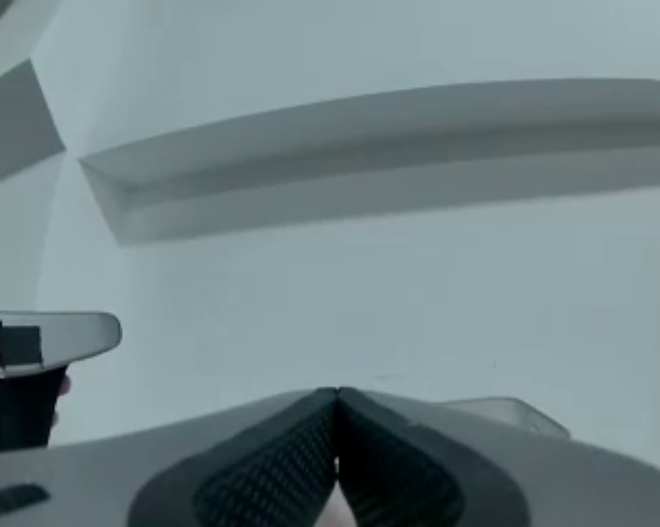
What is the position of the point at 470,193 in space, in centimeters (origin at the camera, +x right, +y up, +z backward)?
(26.4, 12.8, -57.6)

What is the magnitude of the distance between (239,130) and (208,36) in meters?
0.254

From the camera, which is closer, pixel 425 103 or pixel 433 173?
pixel 425 103

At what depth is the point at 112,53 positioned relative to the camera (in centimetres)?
62.5

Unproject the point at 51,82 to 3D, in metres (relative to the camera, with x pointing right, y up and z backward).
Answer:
(-0.560, 0.345, -0.482)

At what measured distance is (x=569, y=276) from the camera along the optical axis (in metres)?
0.513

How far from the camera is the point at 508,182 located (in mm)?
567

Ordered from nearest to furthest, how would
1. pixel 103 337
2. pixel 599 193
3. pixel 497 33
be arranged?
pixel 103 337, pixel 497 33, pixel 599 193

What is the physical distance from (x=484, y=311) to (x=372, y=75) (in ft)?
1.438

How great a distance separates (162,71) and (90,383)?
653 mm

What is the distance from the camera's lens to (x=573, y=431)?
45.9cm

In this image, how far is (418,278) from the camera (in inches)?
22.17

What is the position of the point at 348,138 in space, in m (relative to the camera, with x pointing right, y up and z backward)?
(0.035, 0.238, -0.599)

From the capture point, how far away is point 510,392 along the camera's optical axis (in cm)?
49.5

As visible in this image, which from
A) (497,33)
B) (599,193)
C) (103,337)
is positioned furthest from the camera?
(599,193)

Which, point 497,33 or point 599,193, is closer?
point 497,33

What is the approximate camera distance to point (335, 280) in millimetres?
588

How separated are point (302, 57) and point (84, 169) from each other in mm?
507

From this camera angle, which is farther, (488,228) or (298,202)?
(298,202)

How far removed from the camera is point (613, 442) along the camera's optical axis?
43.9cm

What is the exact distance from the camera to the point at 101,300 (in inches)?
24.66

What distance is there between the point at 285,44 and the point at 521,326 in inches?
25.96

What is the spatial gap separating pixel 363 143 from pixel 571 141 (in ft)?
1.439
